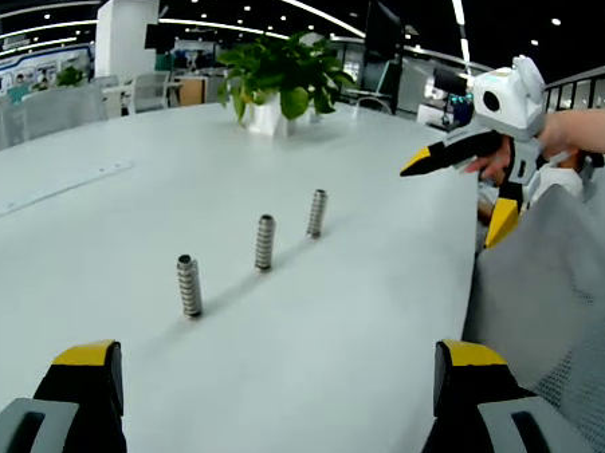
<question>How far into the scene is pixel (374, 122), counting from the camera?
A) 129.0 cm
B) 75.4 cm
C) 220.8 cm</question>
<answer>A</answer>
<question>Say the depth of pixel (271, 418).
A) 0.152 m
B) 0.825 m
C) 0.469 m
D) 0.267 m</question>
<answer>A</answer>
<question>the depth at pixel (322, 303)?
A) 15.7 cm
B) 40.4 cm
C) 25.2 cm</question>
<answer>C</answer>
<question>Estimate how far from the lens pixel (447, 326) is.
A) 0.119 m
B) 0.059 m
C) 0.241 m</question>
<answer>C</answer>
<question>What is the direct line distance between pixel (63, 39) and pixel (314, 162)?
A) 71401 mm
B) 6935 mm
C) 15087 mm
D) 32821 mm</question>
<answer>B</answer>
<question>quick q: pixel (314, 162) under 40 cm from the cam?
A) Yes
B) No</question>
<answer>B</answer>
